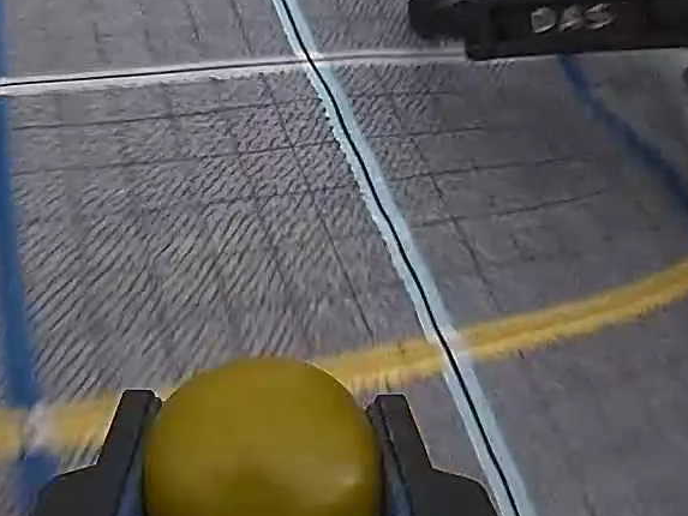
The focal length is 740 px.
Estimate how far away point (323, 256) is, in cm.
20.0
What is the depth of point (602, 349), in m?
0.19
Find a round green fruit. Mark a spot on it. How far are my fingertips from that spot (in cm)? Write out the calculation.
Where the fingertips would meet: pixel (258, 413), depth ≈ 13.1 cm
Round green fruit: pixel (259, 456), depth ≈ 9.4 cm
Forward = object depth − fingertip depth = 9.4 − 13.1 = -3.7 cm
Right of the fingertips ≈ 0.0 cm
Down from the fingertips ≈ -0.4 cm
Straight-line distance = √(forward² + right² + down²) = √((-3.7)² + 0.0² + (-0.4)²) = 3.7 cm
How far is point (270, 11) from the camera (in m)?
0.27
